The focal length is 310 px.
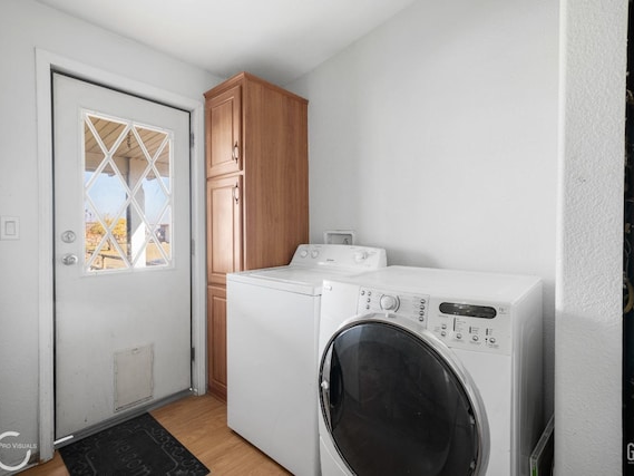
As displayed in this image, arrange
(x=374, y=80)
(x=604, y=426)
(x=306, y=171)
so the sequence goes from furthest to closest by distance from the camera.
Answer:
(x=306, y=171) > (x=374, y=80) > (x=604, y=426)

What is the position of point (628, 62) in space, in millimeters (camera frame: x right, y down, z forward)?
(870, -487, 868)

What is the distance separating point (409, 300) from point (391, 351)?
0.18 meters

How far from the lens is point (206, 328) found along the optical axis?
2.31 m

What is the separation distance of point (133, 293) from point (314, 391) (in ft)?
4.56

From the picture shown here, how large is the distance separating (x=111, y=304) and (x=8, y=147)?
3.24ft

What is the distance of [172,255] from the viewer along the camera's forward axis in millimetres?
2197

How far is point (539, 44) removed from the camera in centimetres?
136

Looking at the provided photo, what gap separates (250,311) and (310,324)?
0.43m

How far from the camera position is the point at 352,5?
174cm

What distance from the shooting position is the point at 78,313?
5.85 ft

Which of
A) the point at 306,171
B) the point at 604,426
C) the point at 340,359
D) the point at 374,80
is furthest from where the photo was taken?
the point at 306,171

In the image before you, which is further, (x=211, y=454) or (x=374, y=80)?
(x=374, y=80)

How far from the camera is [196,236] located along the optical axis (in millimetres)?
2275

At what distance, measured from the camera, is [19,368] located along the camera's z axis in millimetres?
1564

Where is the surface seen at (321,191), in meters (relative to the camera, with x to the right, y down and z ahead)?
(0.03, -0.34, 2.28)

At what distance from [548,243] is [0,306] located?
8.53 ft

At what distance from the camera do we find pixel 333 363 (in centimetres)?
119

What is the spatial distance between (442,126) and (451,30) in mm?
496

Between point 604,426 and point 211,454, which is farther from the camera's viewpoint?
point 211,454

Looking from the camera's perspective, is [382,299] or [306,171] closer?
[382,299]

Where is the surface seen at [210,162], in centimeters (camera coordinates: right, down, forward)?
(-79, -55, 225)

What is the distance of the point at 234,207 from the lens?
2.03 meters
